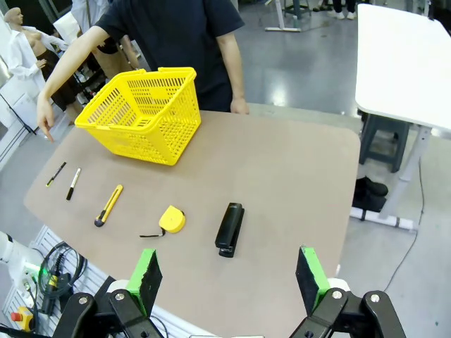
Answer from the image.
If a gripper is opened to exactly fit the basket located at (x=121, y=116) and then used on the black stapler, would the opening be too wide or too narrow?
Options: too wide | too narrow
too wide
If the basket located at (x=121, y=116) were used as a stand-in for the size of the black stapler, would that underestimate or overestimate the size of the black stapler?
Options: overestimate | underestimate
overestimate
